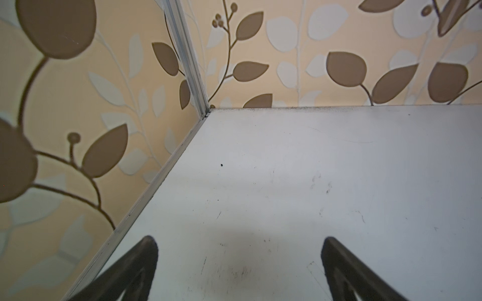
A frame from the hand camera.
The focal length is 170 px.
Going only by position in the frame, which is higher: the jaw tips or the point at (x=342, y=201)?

The point at (x=342, y=201).

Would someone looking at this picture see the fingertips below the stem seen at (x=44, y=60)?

Yes.

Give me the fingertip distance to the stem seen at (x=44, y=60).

0.341 metres.

